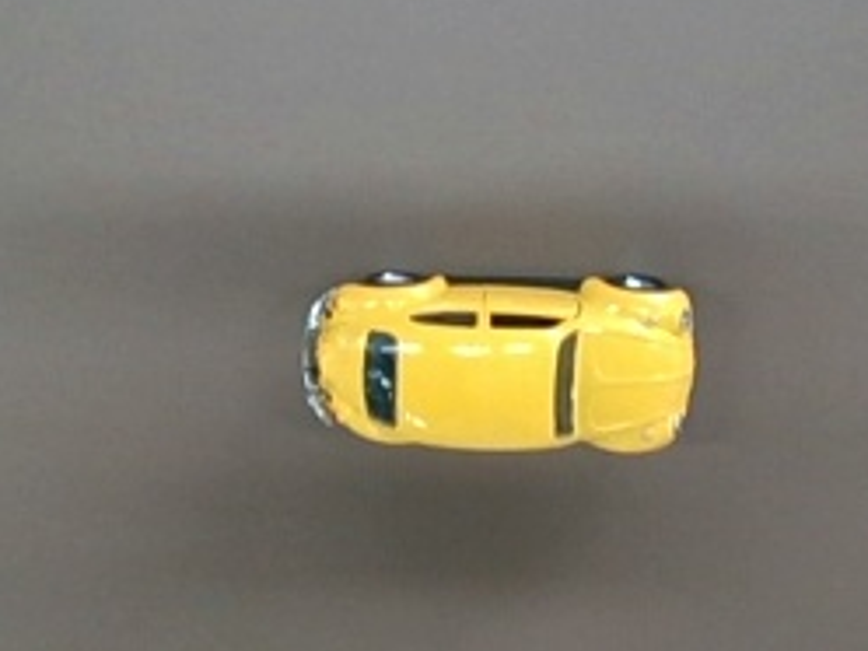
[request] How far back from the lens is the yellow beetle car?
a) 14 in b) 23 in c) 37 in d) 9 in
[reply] a) 14 in
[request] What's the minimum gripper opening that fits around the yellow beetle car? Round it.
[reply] 2 in
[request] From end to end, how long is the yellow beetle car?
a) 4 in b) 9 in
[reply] a) 4 in
